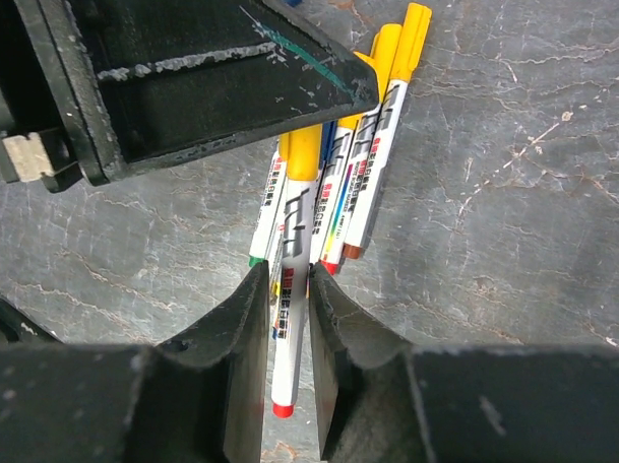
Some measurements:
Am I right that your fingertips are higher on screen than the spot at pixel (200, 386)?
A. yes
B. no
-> A. yes
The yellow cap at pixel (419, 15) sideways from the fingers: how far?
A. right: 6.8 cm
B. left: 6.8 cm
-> A. right: 6.8 cm
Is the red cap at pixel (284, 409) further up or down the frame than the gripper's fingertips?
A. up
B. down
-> B. down
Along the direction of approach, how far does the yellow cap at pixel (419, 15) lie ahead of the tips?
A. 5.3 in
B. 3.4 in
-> A. 5.3 in
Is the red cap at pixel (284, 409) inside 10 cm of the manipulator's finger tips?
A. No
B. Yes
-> B. Yes
